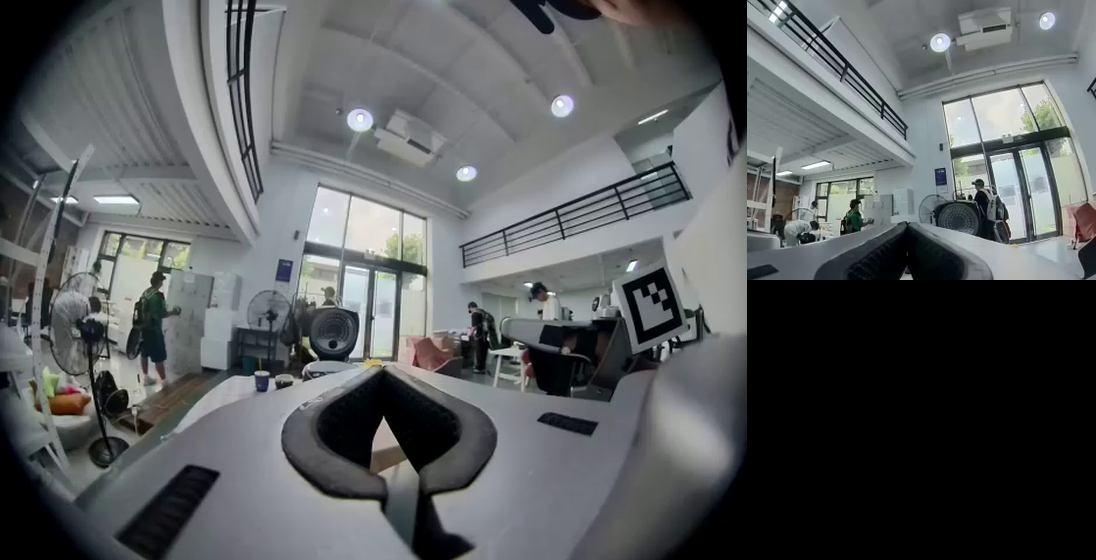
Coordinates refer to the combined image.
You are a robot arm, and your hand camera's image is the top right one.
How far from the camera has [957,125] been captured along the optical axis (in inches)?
175.72

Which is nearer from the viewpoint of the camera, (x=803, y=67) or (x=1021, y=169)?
(x=803, y=67)

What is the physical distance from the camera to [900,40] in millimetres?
4021

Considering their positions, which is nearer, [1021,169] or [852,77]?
[852,77]

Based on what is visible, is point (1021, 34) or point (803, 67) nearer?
point (803, 67)

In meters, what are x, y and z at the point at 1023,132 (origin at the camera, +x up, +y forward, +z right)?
(0.255, 3.758, 2.833)

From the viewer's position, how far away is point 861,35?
3.21m

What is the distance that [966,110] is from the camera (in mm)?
4582

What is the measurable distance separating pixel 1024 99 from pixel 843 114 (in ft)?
15.91

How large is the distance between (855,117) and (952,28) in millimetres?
3816

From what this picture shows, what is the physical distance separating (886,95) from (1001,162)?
3643 mm

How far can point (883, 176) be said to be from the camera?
4326 mm

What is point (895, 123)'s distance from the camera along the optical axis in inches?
161.58

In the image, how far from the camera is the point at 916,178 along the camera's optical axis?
395.3cm

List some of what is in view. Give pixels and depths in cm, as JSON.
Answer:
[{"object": "lid", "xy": [961, 216], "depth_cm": 76.7}]

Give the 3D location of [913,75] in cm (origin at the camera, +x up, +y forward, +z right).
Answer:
(239.4, 527.7, -28.4)

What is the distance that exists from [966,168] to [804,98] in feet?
12.41

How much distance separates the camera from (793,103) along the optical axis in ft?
5.90
